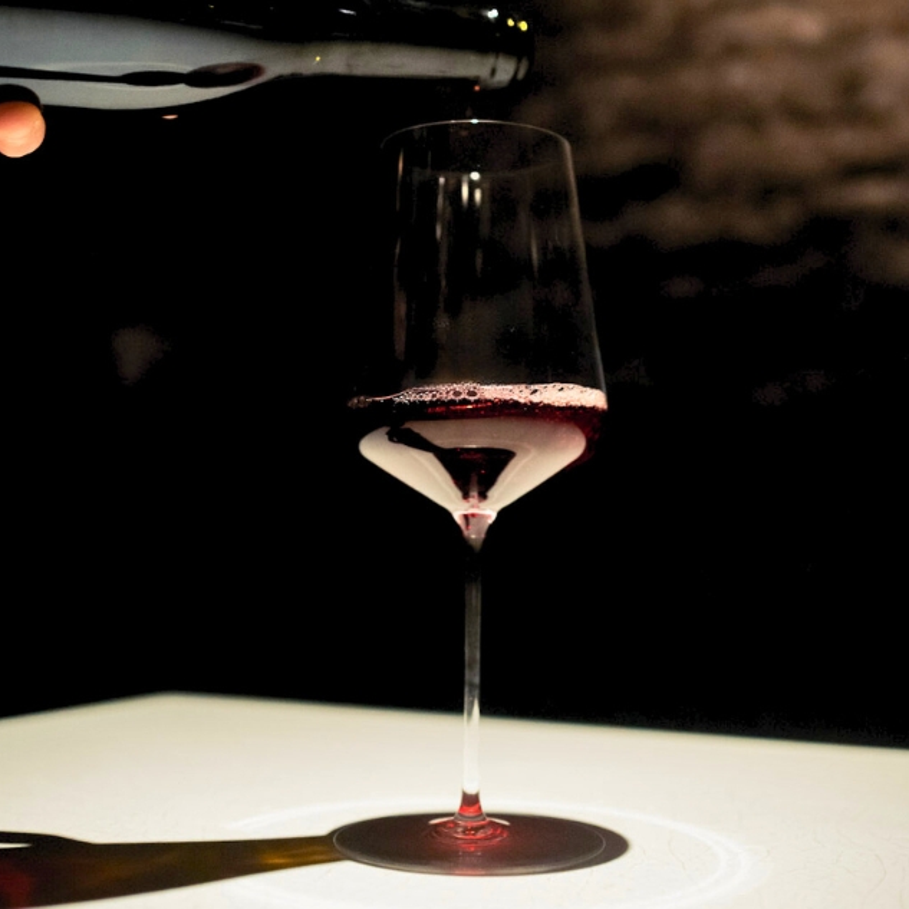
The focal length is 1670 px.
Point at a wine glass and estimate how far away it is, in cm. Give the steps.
Location: (478, 408)
Endpoints: (467, 873), (484, 121)
Apparent size = √((484 - 467)² + (873 - 121)²) = 752 px
Real size ≈ 23.4 cm
Depth = focal length · real size / apparent size = 1670 · 23.4 / 752 = 52.0 cm
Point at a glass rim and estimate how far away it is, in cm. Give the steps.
Location: (477, 124)
Endpoints: (387, 135), (569, 141)
Apparent size = √((569 - 387)² + (141 - 135)²) = 182 px
Real size ≈ 5.7 cm
Depth = focal length · real size / apparent size = 1670 · 5.7 / 182 = 52.3 cm
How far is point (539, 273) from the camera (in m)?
0.52
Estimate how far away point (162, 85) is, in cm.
71.7
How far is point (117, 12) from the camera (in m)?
0.66
